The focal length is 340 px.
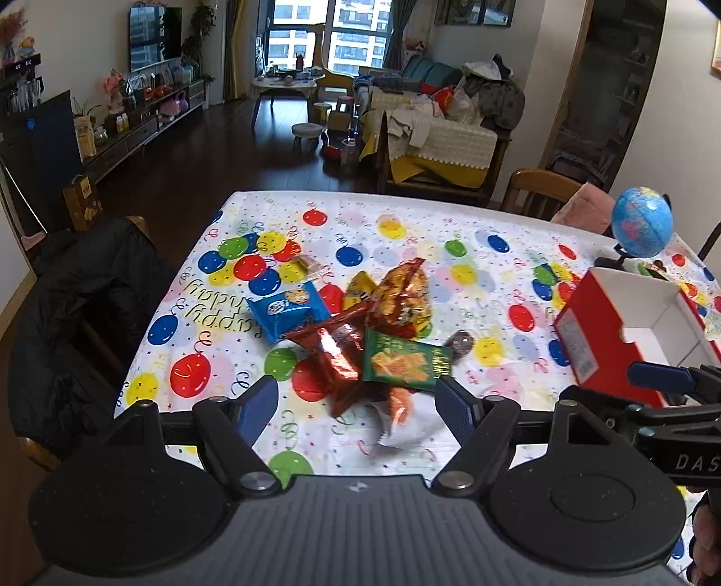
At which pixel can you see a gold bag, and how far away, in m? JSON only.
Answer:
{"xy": [404, 297], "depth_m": 0.332}

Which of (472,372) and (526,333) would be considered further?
(526,333)

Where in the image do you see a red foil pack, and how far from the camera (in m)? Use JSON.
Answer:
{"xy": [334, 355], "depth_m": 0.310}

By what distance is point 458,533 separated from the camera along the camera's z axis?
0.146ft

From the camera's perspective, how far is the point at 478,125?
1876 mm

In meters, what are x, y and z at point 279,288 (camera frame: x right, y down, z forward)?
(-0.099, -0.016, 0.423)

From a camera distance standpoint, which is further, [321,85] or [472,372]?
[321,85]

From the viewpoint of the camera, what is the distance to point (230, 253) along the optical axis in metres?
0.459

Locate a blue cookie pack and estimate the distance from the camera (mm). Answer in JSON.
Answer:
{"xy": [287, 311], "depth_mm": 348}

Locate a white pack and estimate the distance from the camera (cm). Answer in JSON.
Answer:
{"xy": [400, 423], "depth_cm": 26.6}

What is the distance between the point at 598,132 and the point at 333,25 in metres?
3.711

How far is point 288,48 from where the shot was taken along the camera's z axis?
12.211ft

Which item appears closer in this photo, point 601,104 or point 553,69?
point 553,69

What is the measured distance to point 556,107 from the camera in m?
1.713

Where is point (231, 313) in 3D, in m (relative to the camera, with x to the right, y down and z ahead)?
(-0.149, 0.015, 0.382)

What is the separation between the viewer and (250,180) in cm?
217.6

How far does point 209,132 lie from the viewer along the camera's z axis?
9.424 feet

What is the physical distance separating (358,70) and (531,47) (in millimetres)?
2964

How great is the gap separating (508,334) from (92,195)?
92.97 inches

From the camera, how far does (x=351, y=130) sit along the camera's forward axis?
2748 mm

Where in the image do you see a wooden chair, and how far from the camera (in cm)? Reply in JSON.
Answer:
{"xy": [536, 189], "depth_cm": 90.5}

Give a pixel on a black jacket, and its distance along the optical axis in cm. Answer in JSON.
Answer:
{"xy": [80, 289], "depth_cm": 37.3}

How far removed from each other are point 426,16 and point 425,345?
4921 millimetres
